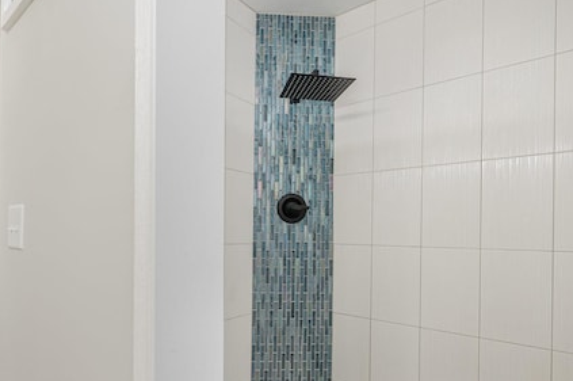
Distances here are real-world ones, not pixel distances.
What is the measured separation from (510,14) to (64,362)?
6.30ft

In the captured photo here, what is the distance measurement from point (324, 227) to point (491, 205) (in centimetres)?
75

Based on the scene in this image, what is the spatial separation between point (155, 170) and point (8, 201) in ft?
2.91

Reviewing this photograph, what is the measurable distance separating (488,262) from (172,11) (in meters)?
1.49

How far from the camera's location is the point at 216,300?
67 cm

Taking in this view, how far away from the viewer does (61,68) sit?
916mm

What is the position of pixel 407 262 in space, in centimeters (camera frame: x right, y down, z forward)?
(54, 33, 180)

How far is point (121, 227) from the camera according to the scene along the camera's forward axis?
0.67m

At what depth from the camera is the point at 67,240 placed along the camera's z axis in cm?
84

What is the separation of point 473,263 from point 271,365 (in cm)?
105

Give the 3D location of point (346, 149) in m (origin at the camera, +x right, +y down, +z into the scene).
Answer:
(0.29, -0.20, 2.04)

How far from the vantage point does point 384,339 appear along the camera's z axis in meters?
1.82

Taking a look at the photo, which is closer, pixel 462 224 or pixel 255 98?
pixel 462 224

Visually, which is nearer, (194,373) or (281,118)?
(194,373)

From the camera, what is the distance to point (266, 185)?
1.99m

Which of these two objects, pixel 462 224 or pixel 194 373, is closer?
pixel 194 373

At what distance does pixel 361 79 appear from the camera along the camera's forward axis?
6.66 feet

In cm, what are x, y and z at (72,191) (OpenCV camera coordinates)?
(-47, 0, 83)

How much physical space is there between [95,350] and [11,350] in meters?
0.63

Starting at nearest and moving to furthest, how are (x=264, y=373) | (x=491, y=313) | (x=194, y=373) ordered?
(x=194, y=373), (x=491, y=313), (x=264, y=373)

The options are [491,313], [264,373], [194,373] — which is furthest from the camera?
[264,373]

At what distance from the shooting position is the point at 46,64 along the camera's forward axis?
3.24ft

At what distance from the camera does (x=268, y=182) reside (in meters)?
1.99
